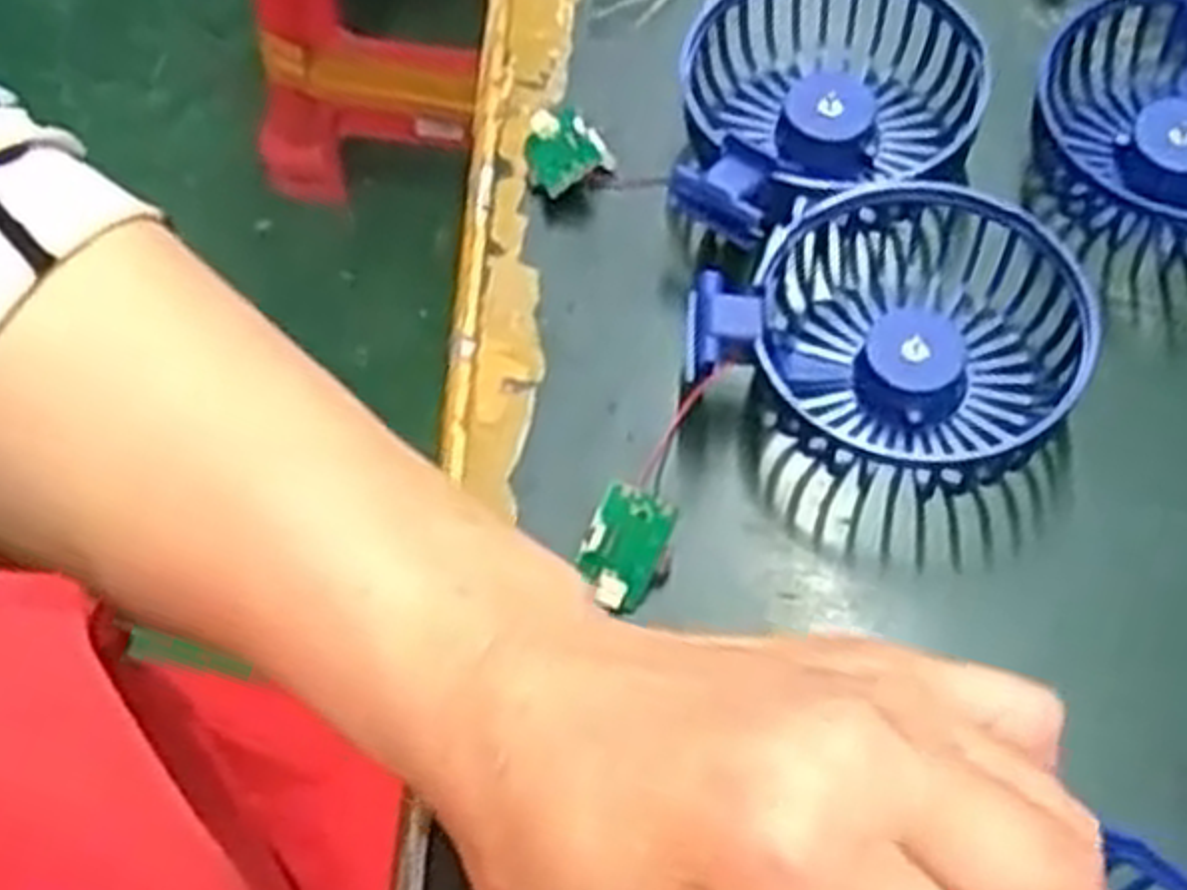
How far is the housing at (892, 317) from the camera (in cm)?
41.7
